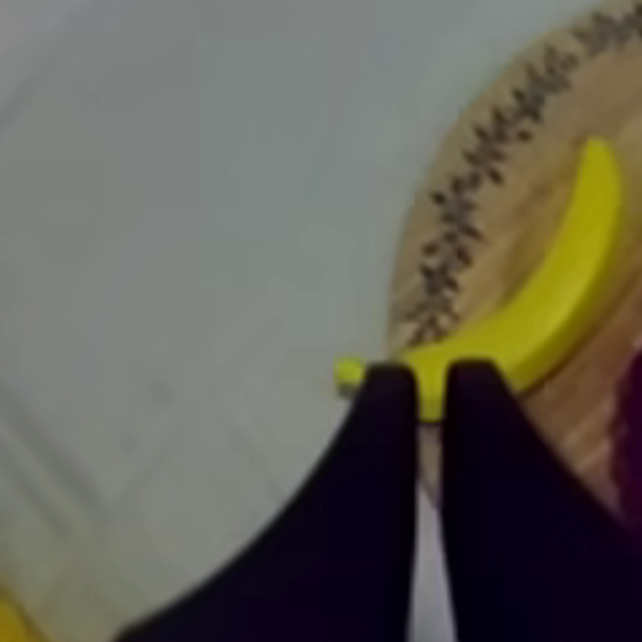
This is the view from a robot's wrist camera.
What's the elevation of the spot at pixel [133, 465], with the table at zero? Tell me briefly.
It's 0.0 cm up.
